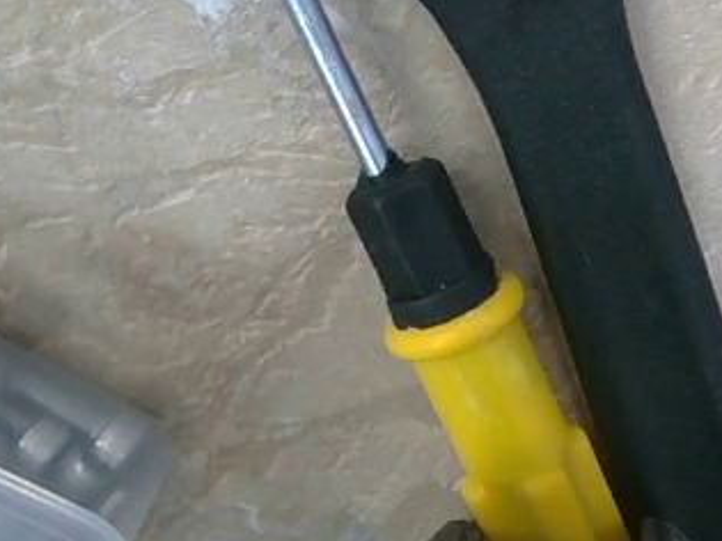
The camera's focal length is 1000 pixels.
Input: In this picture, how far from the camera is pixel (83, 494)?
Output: The estimated depth of pixel (83, 494) from the camera is 13.9 cm.
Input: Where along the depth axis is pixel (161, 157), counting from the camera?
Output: The distance between the camera and pixel (161, 157) comes out to 13.9 cm.
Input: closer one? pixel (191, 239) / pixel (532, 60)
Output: Of the two, pixel (191, 239) and pixel (532, 60), the one nearest the camera is pixel (532, 60).
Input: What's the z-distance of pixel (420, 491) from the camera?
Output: Pixel (420, 491) lies at roughly 15.2 cm from the camera.
